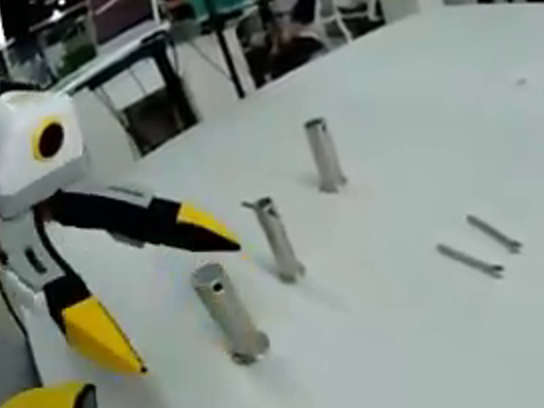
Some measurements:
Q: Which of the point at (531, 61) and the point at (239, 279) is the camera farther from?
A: The point at (531, 61)
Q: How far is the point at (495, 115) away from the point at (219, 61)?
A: 203.8 cm
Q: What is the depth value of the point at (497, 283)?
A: 22.2 cm
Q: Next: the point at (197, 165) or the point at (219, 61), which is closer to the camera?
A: The point at (197, 165)
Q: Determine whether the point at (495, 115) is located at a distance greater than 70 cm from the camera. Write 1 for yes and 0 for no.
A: 0
